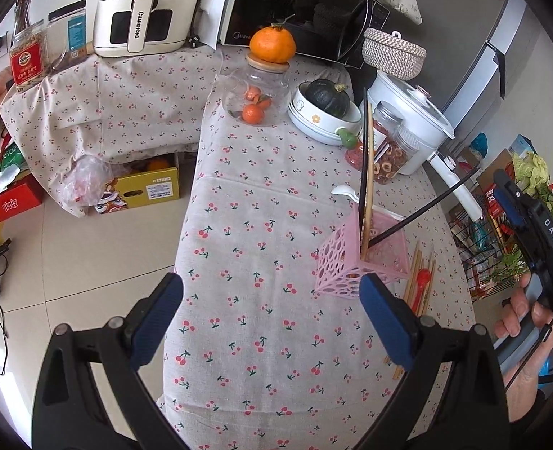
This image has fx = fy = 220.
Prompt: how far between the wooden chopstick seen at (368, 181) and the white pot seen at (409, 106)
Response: 27.7 centimetres or so.

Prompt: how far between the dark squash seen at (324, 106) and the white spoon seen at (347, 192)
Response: 17.8 centimetres or so.

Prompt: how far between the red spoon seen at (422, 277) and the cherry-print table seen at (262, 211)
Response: 30.5 centimetres or so.

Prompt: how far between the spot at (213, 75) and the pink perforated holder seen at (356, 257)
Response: 49.7 centimetres or so.

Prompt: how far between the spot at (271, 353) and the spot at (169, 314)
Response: 16.8 centimetres or so.

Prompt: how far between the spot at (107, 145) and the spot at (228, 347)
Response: 48.1 centimetres or so.

